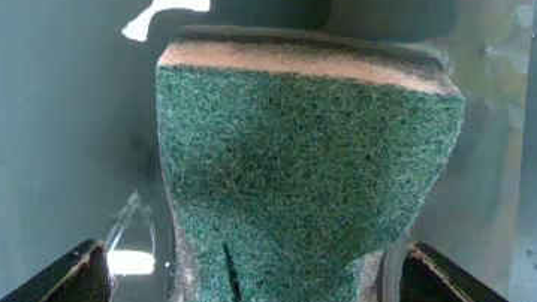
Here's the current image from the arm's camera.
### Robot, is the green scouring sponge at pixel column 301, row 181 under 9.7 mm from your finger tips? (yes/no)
no

